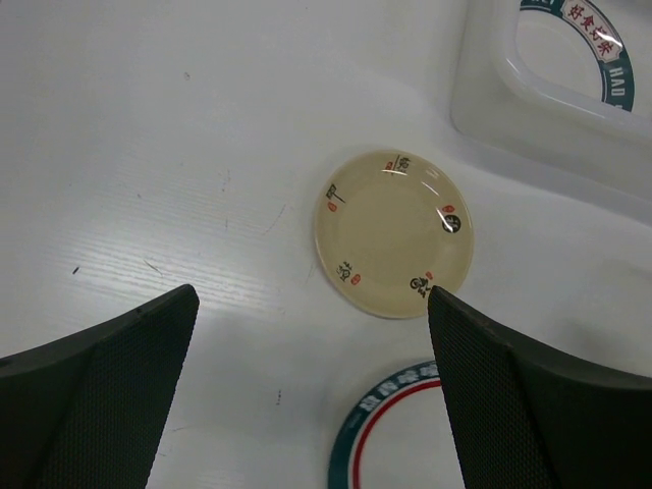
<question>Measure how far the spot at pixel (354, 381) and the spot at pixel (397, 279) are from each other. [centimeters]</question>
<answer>9.6 cm</answer>
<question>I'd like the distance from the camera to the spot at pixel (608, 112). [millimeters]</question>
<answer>299 mm</answer>
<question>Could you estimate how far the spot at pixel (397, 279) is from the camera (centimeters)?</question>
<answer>36.0 cm</answer>
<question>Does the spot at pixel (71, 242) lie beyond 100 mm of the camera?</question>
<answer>yep</answer>
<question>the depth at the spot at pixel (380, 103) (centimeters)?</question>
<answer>39.0 cm</answer>
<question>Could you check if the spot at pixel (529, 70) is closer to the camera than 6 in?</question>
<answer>nope</answer>
